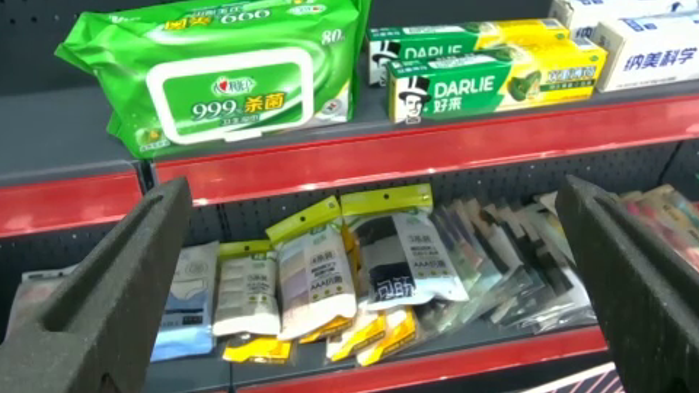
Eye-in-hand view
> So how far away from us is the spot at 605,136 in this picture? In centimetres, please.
about 46.6cm
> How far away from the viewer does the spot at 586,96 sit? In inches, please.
about 17.5in
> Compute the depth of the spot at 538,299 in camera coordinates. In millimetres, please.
about 1048mm
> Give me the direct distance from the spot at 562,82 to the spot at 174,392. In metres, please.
about 0.693m
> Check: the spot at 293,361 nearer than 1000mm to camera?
yep
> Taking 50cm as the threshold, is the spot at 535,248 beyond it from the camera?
yep
